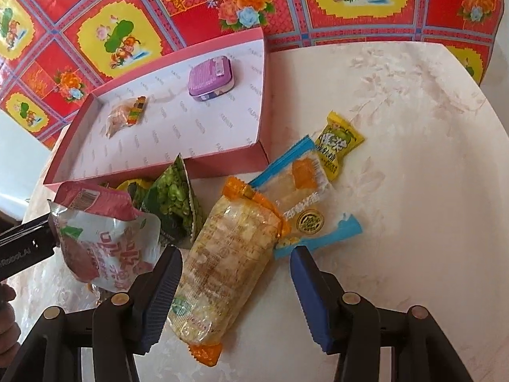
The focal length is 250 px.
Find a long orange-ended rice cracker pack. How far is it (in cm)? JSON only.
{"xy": [225, 271], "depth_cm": 12.1}
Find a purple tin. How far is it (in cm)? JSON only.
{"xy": [211, 83], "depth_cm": 22.2}
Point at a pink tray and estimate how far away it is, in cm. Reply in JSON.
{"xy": [229, 162], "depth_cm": 16.9}
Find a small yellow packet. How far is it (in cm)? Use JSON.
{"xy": [337, 143], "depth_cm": 15.2}
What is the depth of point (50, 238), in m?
0.122
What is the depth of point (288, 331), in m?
0.119
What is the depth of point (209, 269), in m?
0.123
